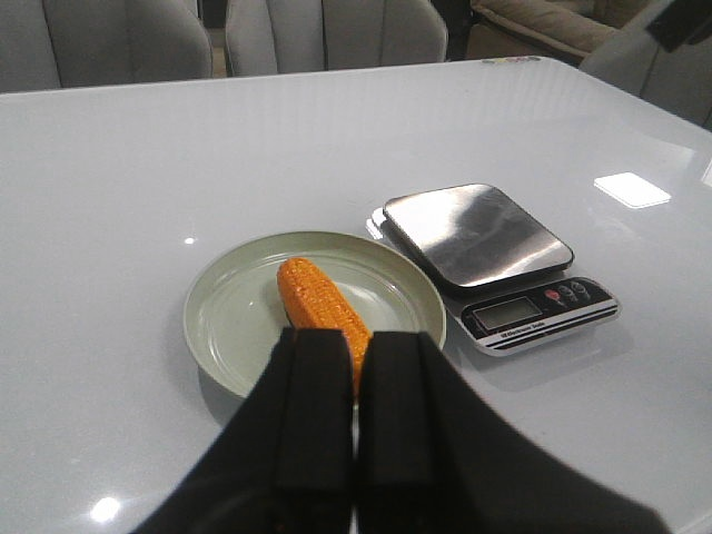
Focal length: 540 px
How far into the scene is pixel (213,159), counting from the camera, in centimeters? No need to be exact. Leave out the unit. 65
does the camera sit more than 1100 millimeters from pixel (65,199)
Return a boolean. False
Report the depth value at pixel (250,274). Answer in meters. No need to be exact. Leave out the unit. 0.46
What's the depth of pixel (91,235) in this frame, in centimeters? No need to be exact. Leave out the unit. 51
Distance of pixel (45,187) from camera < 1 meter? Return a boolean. True
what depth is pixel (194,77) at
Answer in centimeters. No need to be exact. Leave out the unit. 102
